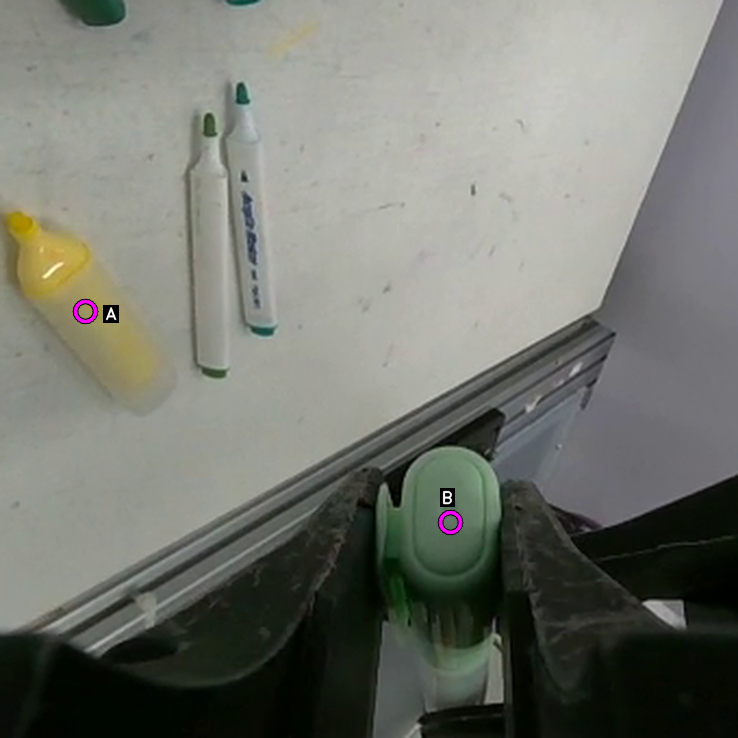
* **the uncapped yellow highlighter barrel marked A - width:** 2.5 cm
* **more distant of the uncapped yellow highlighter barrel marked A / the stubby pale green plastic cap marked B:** the uncapped yellow highlighter barrel
